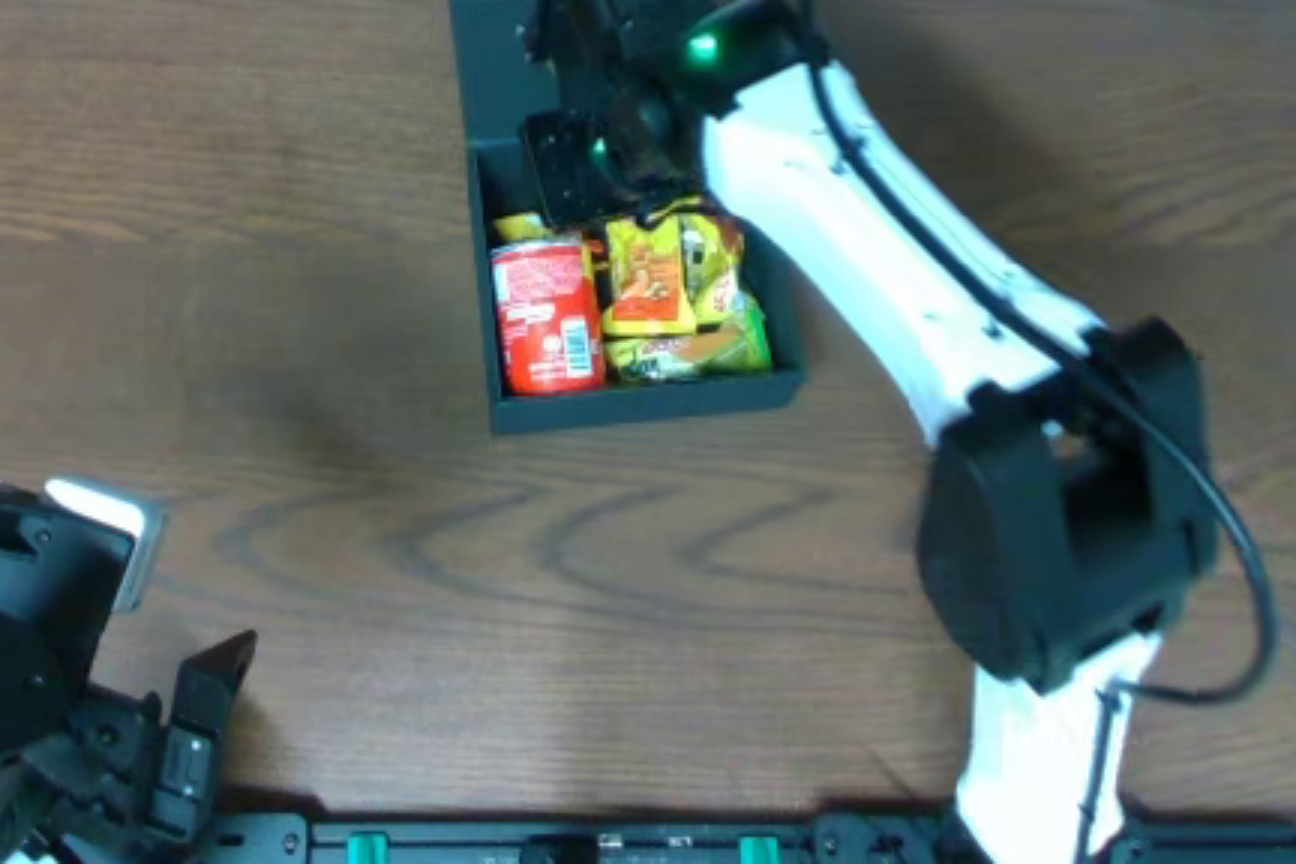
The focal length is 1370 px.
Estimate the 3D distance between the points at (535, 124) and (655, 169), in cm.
8.7
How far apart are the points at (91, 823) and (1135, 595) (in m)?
0.392
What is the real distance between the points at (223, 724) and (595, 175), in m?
0.364
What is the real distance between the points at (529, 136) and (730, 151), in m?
0.204
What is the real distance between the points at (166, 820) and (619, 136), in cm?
38.6
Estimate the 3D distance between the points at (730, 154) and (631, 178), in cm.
15.2
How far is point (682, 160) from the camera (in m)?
0.623
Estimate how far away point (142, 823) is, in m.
0.504
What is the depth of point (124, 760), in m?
0.491
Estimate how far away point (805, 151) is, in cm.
55.4
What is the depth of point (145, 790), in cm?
49.4
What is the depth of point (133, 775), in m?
0.491
